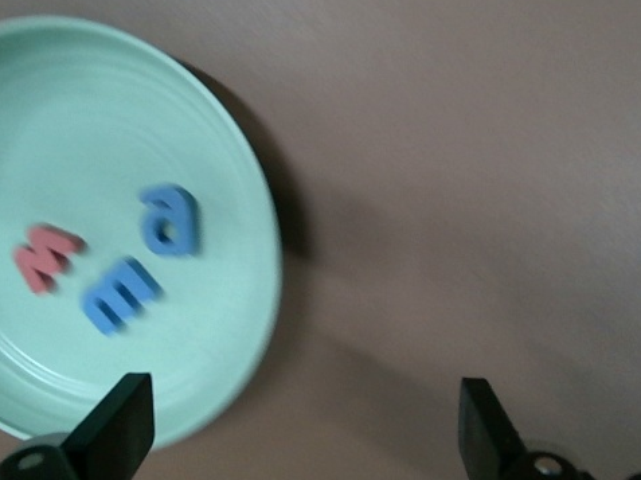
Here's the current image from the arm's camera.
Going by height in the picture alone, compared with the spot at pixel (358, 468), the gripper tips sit higher.
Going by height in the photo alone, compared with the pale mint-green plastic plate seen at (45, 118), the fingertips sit lower.
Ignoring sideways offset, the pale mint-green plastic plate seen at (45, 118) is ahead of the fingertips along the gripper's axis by 9.3 centimetres.
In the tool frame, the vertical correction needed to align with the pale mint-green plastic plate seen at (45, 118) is 9.6 centimetres up.
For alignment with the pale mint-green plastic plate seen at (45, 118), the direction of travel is left.
